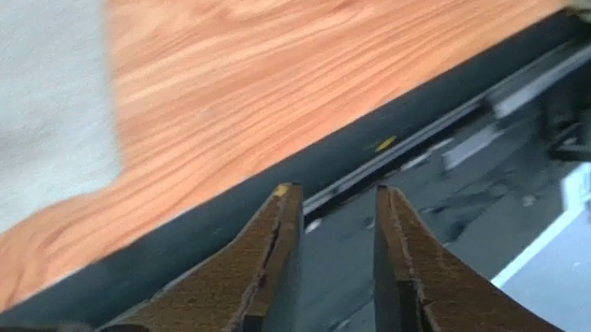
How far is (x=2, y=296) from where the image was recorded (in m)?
0.258

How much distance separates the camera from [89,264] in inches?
10.98

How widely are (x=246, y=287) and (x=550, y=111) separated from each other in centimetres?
42.3

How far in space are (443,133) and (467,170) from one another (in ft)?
0.112

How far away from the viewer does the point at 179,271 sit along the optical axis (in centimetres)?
30.9

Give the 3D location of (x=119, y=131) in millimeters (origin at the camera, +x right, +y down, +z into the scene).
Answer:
(-66, -14, 271)

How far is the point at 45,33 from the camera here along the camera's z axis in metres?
0.222

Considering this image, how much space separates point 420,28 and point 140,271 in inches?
7.55

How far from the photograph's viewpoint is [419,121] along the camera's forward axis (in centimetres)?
39.2

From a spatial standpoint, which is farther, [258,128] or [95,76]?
[258,128]

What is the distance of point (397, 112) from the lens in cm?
37.7

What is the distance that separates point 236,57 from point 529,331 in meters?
0.236

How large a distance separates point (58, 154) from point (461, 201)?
263 mm

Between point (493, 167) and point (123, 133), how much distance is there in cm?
26.0

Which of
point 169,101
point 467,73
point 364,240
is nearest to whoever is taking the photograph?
point 169,101

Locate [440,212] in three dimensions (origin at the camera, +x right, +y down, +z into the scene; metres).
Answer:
(0.086, 0.027, 0.413)

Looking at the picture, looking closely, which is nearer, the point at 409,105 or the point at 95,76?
the point at 95,76

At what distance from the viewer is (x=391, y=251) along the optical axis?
4.33 inches

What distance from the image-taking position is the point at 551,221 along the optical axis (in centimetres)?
50.5

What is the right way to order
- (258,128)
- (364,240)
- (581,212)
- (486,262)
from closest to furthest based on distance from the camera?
(258,128), (364,240), (486,262), (581,212)

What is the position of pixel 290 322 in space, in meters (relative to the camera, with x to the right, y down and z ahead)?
(-0.001, 0.026, 0.119)

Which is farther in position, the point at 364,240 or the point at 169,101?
the point at 364,240

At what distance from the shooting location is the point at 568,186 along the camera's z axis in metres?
0.511
